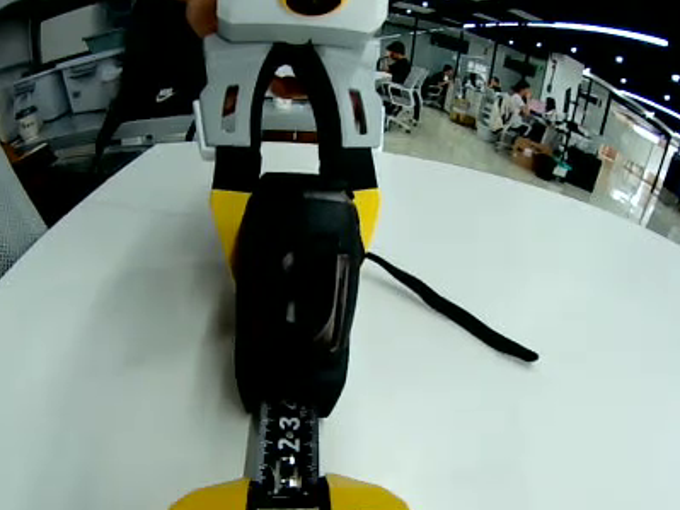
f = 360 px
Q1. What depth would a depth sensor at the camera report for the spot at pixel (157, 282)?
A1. 206 millimeters

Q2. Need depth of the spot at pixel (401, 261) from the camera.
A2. 265 millimeters

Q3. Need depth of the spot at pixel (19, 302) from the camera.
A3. 168 millimeters

